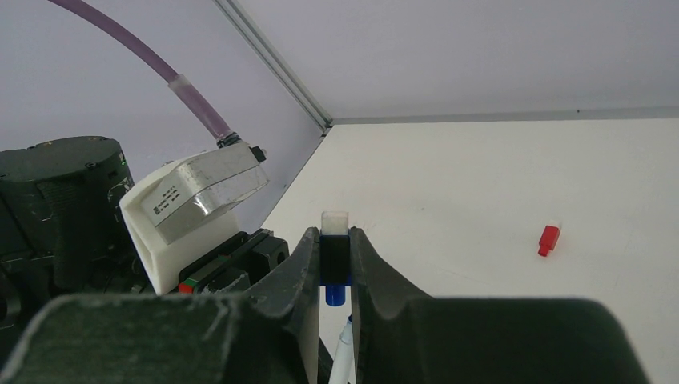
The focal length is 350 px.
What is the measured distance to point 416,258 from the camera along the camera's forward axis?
1.507 feet

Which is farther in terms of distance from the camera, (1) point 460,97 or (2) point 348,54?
(2) point 348,54

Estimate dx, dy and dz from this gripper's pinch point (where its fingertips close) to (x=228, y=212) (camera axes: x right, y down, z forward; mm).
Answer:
(-57, -9, 31)

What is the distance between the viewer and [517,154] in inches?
18.53

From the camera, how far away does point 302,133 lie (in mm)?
872

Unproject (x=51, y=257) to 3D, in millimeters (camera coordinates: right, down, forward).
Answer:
(-151, 33, 179)

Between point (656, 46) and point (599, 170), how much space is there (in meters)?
0.136

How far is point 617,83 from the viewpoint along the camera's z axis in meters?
0.412

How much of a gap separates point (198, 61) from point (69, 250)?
0.601 m

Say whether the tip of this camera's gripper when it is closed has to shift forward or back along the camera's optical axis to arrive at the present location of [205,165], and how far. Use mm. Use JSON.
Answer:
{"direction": "back", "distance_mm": 18}

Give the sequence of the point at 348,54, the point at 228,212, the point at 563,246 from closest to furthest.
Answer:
1. the point at 228,212
2. the point at 563,246
3. the point at 348,54

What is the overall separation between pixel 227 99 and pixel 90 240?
23.93 inches

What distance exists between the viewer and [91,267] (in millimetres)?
185

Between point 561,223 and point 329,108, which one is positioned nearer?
point 561,223

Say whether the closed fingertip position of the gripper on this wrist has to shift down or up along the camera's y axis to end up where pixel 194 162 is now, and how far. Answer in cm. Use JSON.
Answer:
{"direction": "up", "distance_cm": 3.0}

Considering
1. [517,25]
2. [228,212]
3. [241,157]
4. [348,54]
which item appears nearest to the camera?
[241,157]

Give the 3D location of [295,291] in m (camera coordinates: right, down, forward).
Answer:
(-0.010, 0.022, 0.080)

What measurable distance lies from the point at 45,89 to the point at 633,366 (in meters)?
0.726

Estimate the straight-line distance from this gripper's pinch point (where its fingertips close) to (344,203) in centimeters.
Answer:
46.5

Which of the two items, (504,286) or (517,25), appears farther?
(517,25)

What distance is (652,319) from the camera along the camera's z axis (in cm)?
29.2

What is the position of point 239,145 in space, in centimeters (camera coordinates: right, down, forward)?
(-4.3, -2.1, 14.7)

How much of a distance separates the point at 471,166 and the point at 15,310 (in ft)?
1.626

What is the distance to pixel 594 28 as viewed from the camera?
0.378 m

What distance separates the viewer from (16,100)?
0.516 m

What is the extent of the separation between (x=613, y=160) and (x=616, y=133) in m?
0.043

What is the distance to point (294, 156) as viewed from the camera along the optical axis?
34.27 inches
